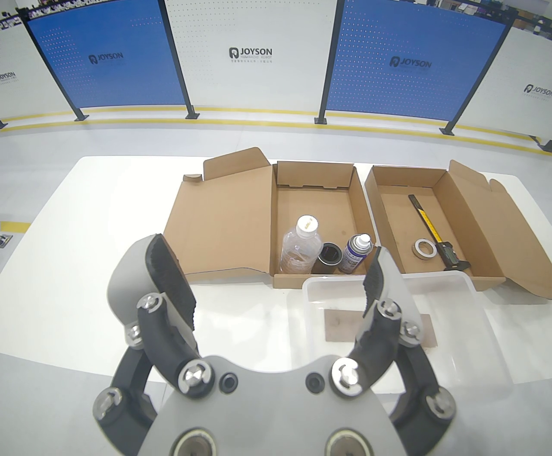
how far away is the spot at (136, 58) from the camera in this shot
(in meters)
Depth: 1.90m.

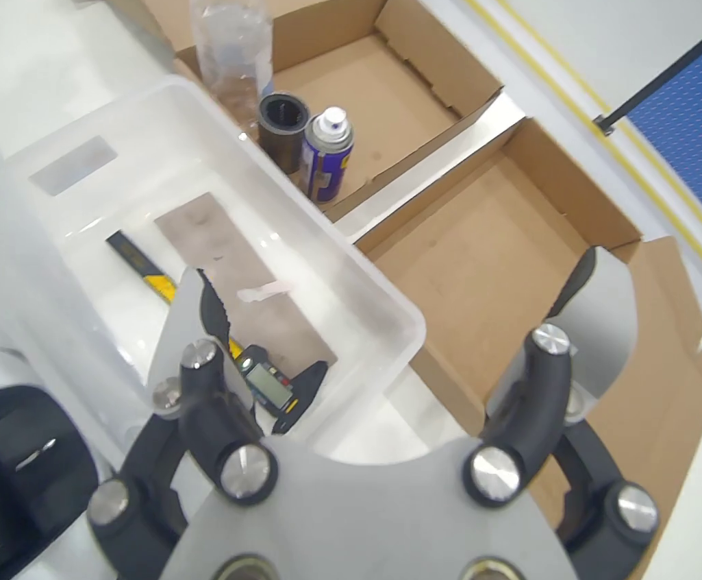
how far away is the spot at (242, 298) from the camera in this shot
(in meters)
Depth: 0.32m.

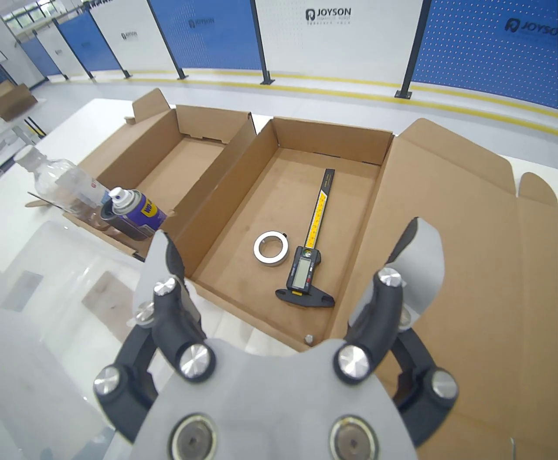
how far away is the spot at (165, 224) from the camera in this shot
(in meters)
Depth: 0.29m.

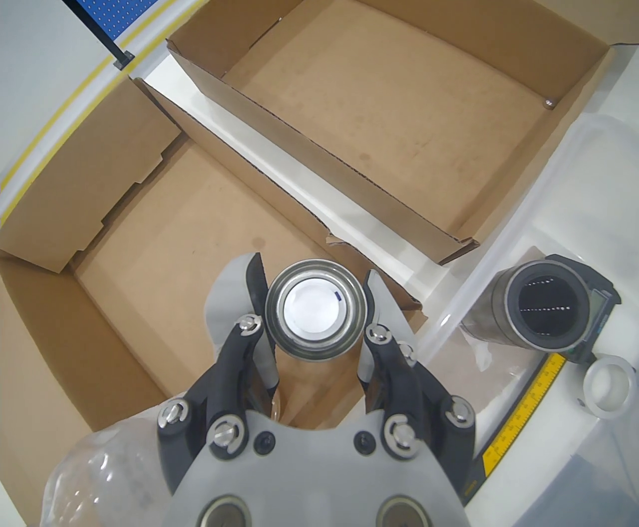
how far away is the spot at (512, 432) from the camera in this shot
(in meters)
Depth: 0.17m.

